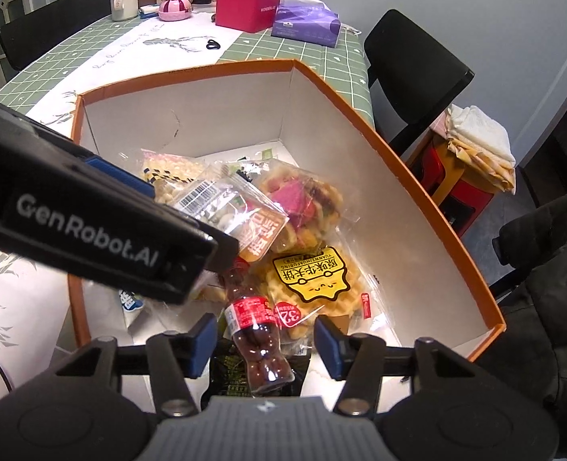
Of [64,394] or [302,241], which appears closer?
[64,394]

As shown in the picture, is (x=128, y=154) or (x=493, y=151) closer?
(x=128, y=154)

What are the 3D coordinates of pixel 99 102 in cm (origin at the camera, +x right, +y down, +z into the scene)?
(-15.4, -11.2, 20.4)

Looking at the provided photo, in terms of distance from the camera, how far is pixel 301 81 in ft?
0.871

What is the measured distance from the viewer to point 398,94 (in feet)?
1.800

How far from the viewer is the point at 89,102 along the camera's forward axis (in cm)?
19.9

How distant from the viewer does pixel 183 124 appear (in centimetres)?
27.1

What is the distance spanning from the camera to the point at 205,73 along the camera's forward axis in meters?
0.236

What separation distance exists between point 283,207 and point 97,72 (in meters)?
0.486

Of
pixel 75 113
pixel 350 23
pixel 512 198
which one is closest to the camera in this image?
pixel 75 113

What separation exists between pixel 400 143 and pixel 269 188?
0.460 m

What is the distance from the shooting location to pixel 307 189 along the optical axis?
214 mm

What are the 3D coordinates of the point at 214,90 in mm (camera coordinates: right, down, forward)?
(-62, -132, 255)

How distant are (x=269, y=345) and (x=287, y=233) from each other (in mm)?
90

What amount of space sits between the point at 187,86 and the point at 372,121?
29.1cm

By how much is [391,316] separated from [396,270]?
0.045 metres

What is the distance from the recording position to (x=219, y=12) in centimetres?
55.5

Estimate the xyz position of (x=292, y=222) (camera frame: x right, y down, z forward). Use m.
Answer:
(0.006, -0.005, 0.202)

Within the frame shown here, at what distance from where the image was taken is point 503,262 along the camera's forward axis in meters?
0.578

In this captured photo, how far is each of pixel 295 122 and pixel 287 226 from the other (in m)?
0.149

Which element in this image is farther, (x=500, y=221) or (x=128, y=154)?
(x=500, y=221)

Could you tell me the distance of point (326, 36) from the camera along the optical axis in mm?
561

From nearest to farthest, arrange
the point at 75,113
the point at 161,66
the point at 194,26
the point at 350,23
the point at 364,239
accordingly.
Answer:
the point at 75,113 → the point at 364,239 → the point at 161,66 → the point at 194,26 → the point at 350,23
